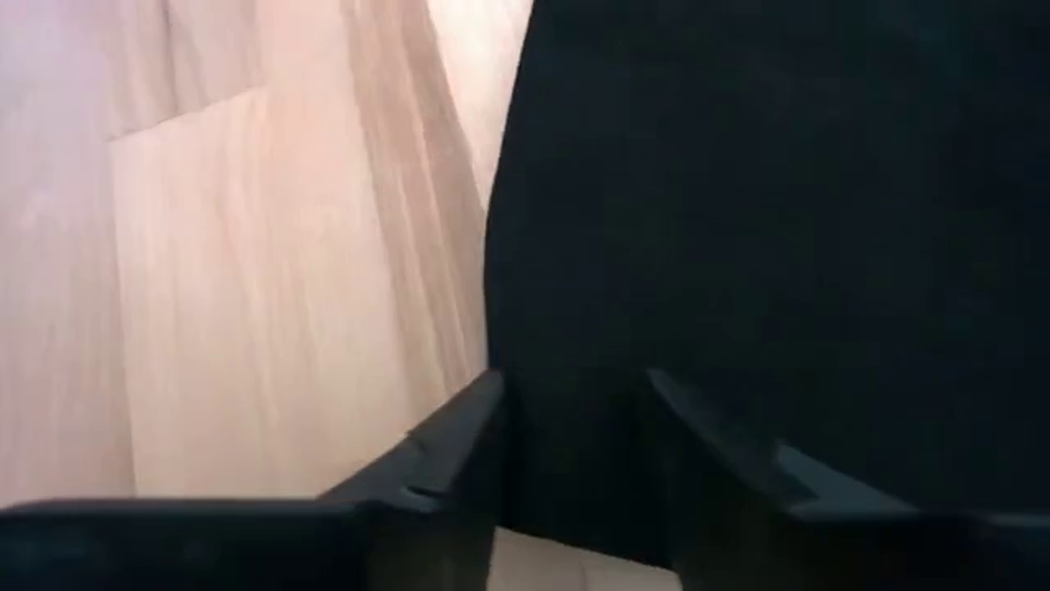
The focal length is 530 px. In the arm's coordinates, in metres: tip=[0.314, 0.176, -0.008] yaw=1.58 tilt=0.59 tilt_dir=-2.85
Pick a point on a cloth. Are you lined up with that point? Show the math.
Cloth: pixel (573, 329)
Where the gripper would land: (576, 390)
Offset right in the picture ~ 0.000 m
Offset up in the picture ~ 0.012 m
Picture right, in the arm's axes = (cos(yaw), sin(yaw)) = (cos(1.58), sin(1.58)) = (-0.009, 1.000)
Picture up, in the arm's axes = (-sin(yaw), cos(yaw)) = (-1.000, -0.009)
Move = offset right * picture right + offset up * picture up = 0.000 * (-0.009, 1.000) + 0.012 * (-1.000, -0.009) = (-0.012, 0.000) m
Target = tip + move = (0.314, 0.176) + (-0.012, 0.000) = (0.302, 0.176) m
Length of the move = sqrt((-0.012)**2 + 0.000**2) = 0.012 m
Lined up (within 0.02 m)? 0.012 < 0.02, so yes
